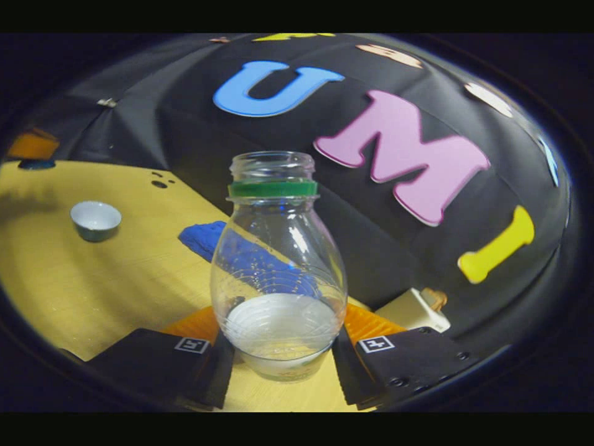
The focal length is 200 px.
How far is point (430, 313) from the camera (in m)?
0.346
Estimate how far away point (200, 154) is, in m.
0.568
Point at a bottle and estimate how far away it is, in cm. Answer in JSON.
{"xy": [279, 279], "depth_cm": 7.6}
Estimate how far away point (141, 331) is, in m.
0.068
